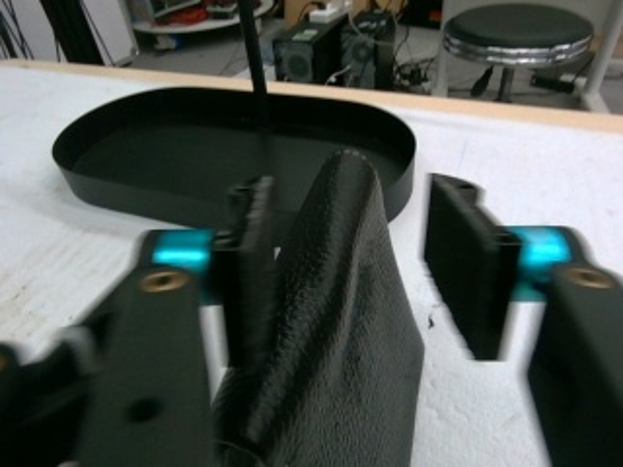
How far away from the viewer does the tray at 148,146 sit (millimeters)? roughly 388 mm
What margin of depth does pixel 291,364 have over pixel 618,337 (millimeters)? roughly 32 mm
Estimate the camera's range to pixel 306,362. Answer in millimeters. roughly 95 mm
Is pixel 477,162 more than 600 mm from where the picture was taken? no
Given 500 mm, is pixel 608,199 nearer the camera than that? yes
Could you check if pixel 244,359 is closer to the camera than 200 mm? yes
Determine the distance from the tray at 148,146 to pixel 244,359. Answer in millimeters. roughly 342 mm
